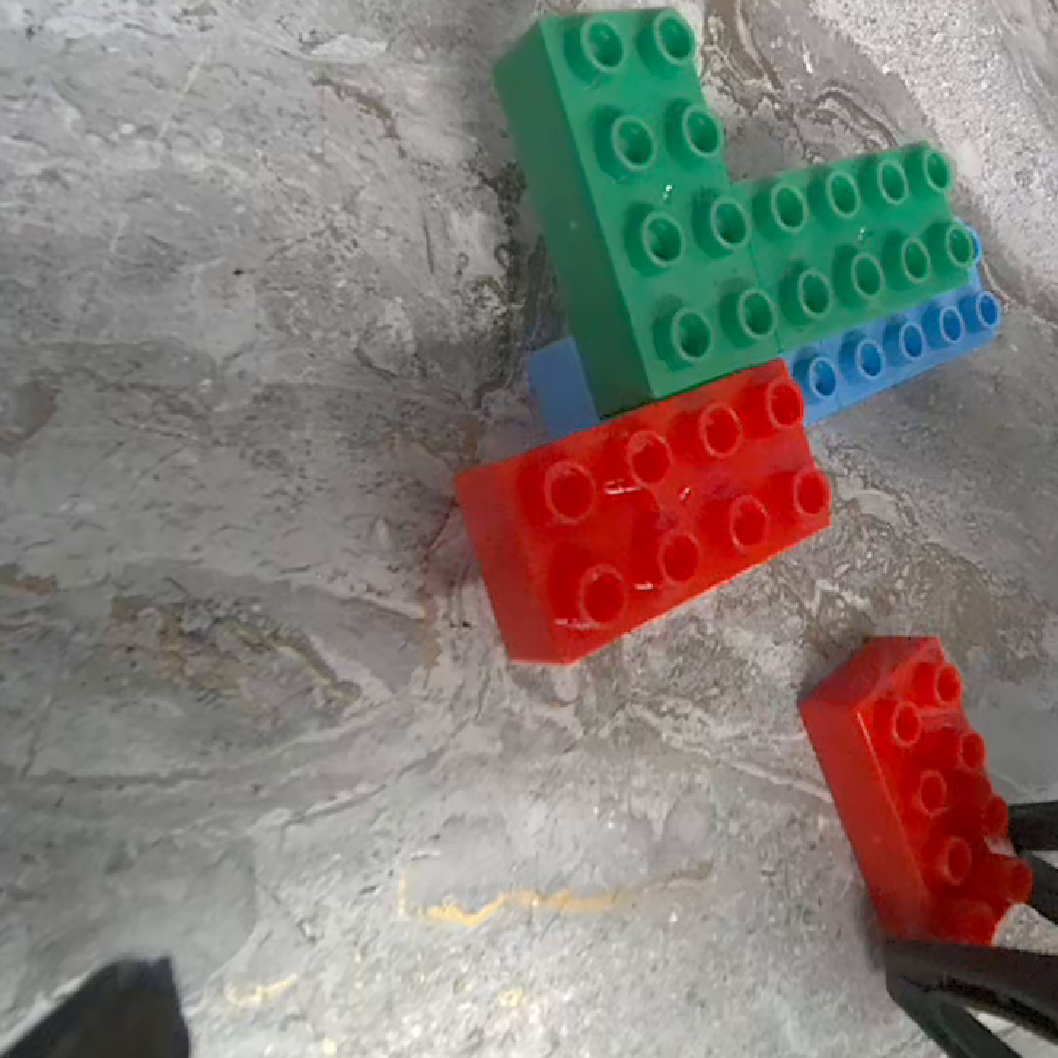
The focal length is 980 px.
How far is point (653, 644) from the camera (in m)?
0.207
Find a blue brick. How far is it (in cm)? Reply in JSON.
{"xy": [889, 363], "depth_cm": 23.0}
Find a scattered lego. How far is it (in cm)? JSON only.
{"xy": [899, 746], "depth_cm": 21.8}
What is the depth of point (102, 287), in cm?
15.5
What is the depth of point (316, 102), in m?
0.179
